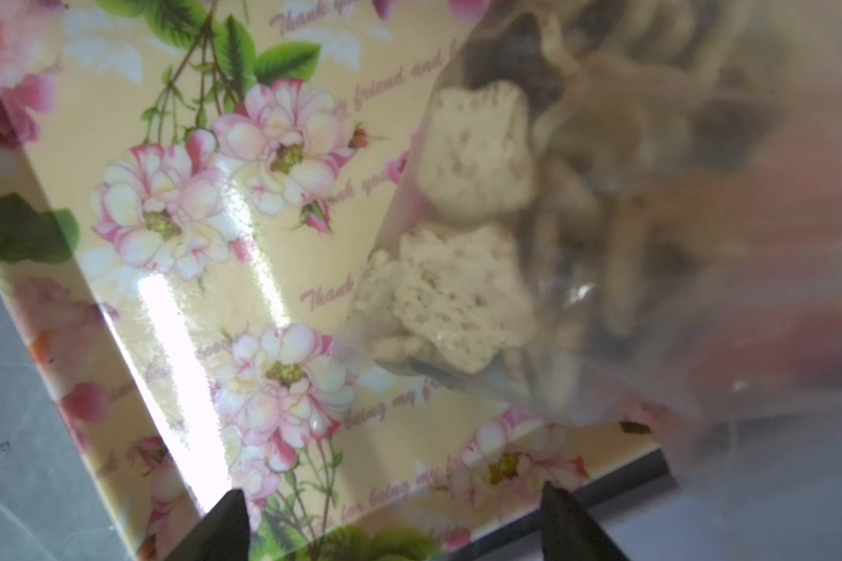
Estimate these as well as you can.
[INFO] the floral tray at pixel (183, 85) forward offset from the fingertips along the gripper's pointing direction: 6.2 cm
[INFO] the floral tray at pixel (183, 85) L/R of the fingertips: left
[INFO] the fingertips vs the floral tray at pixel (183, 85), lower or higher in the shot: lower
